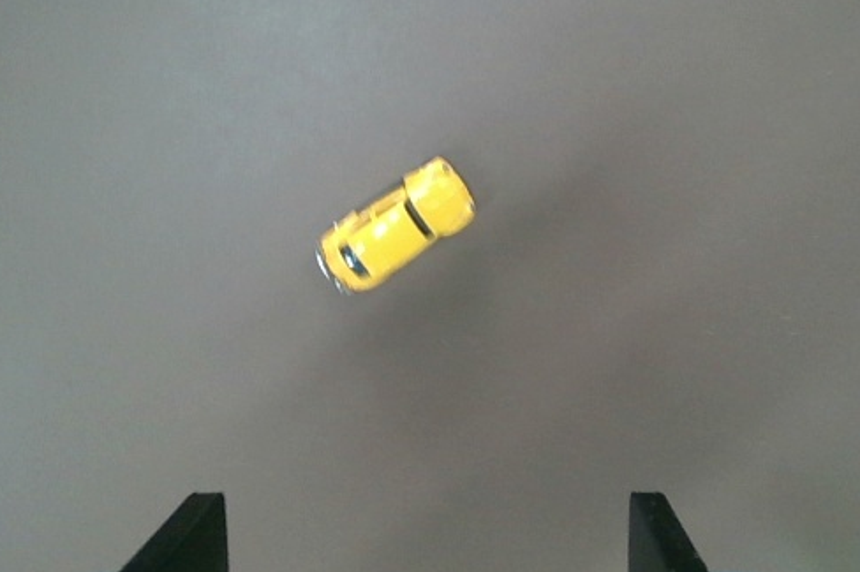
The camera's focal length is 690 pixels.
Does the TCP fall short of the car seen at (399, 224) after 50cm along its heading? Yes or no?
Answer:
no
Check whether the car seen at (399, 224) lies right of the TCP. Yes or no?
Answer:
no
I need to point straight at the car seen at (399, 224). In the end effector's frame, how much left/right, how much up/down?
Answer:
left 3.7cm, then up 5.2cm
